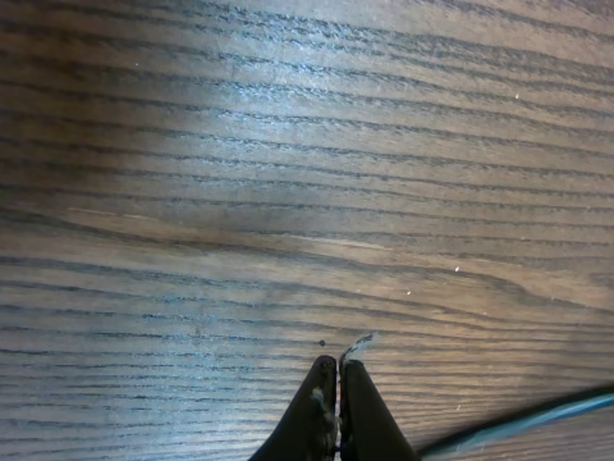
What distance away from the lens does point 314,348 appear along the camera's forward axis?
13.1 centimetres

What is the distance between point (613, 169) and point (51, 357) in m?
0.191

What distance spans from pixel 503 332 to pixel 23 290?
0.508ft

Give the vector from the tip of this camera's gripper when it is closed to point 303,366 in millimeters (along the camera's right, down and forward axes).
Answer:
(-8, 9, 37)

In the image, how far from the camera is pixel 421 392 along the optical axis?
0.153 meters

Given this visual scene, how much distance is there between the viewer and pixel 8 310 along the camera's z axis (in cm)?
10.1

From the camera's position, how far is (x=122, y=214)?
3.99 inches

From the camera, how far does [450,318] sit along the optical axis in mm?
145

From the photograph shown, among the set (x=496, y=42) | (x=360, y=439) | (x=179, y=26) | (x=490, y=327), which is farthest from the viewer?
(x=490, y=327)

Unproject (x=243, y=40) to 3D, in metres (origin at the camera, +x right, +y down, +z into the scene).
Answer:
(-0.014, -0.043, 0.096)

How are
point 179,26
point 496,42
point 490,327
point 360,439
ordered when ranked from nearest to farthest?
point 360,439 < point 179,26 < point 496,42 < point 490,327

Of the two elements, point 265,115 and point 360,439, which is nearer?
point 360,439

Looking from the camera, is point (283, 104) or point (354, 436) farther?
point (283, 104)

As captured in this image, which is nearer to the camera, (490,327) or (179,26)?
(179,26)

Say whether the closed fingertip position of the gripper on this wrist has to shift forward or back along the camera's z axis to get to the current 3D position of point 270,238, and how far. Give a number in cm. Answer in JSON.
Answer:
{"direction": "forward", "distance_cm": 2.0}

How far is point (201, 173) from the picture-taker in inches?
4.08

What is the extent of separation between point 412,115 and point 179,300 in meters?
0.081

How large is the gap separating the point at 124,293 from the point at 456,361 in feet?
0.384

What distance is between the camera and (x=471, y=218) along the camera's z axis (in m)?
0.133

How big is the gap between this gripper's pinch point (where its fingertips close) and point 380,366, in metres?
0.053

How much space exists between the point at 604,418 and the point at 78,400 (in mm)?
241

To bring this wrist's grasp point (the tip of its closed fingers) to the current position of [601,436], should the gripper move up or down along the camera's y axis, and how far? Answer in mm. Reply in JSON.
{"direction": "down", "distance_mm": 78}

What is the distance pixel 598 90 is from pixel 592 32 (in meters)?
0.019

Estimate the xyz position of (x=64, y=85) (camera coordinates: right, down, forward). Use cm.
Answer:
(-5.0, -3.0, 9.0)

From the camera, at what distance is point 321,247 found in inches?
4.74

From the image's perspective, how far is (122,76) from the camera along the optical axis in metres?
0.092

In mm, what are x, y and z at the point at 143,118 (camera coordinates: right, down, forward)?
(-36, -25, 96)
